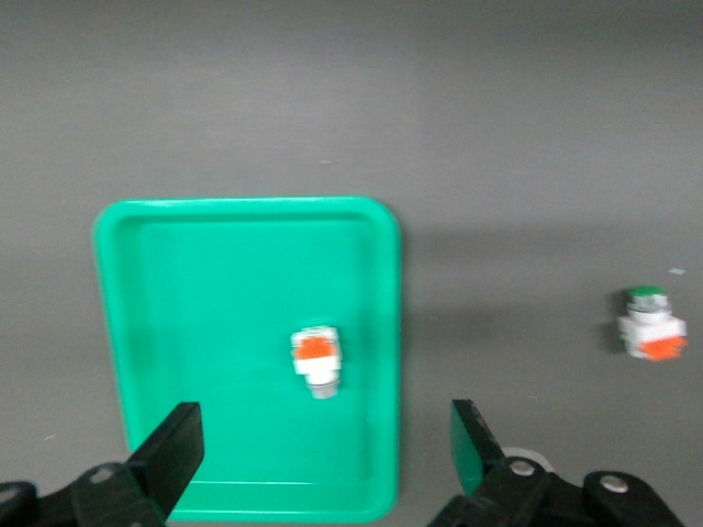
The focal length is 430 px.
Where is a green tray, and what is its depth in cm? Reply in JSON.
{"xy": [211, 280], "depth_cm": 40.4}
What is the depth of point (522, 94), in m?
0.36
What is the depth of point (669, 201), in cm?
37.4
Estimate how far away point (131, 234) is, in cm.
38.7
